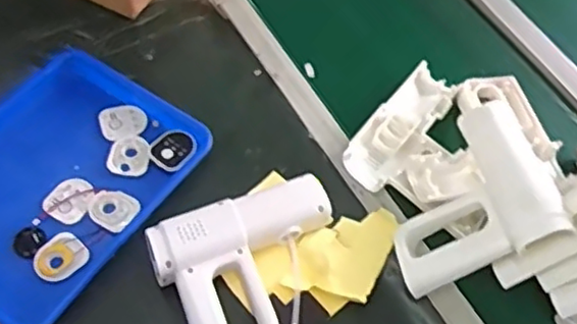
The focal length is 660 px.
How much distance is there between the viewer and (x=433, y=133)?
891 mm

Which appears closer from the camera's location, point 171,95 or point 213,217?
point 213,217

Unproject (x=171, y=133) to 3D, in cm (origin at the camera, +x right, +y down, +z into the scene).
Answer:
(-15.4, -3.7, 87.1)

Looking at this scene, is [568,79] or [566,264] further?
[568,79]

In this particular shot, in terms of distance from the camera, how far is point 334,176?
0.858 metres

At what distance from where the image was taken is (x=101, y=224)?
0.789 m

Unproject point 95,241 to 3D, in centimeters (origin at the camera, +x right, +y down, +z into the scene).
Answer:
(-23.2, 9.6, 78.2)

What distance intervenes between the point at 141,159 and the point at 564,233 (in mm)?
508

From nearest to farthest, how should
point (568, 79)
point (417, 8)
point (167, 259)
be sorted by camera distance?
1. point (167, 259)
2. point (568, 79)
3. point (417, 8)

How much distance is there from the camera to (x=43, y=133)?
2.834ft

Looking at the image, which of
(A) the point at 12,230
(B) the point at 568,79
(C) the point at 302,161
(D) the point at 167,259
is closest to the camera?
(D) the point at 167,259

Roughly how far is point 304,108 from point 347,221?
0.636 feet

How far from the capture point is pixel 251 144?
0.880 m

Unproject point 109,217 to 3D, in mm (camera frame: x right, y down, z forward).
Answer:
(-218, 68, 797)

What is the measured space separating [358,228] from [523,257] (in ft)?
0.625

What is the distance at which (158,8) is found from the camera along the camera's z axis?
1.010 metres

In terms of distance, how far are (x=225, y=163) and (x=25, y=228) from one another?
0.259 m

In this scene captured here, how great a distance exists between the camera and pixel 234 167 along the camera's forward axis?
2.807 ft

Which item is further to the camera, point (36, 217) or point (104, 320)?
point (36, 217)

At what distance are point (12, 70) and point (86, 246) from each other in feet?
1.106

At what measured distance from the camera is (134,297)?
0.733 m

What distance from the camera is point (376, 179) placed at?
2.778ft

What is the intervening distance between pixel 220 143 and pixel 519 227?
15.08 inches
